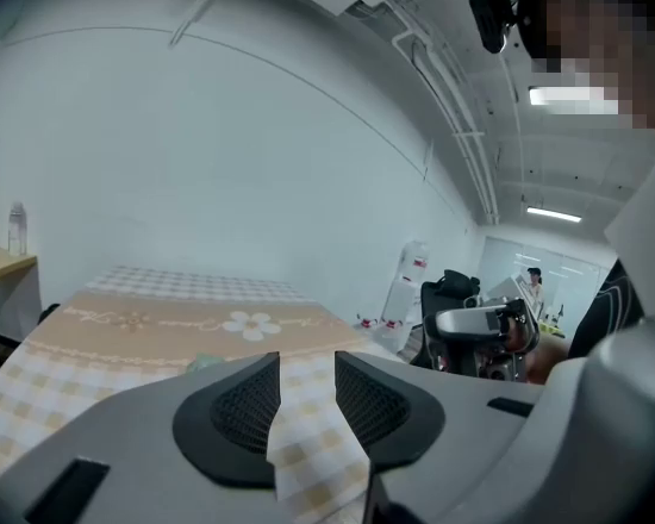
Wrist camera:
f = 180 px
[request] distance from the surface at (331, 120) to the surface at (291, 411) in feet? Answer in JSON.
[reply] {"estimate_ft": 4.7}
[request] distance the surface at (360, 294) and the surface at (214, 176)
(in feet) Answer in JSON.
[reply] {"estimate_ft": 4.5}
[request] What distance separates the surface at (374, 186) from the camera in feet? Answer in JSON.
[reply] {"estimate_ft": 4.5}
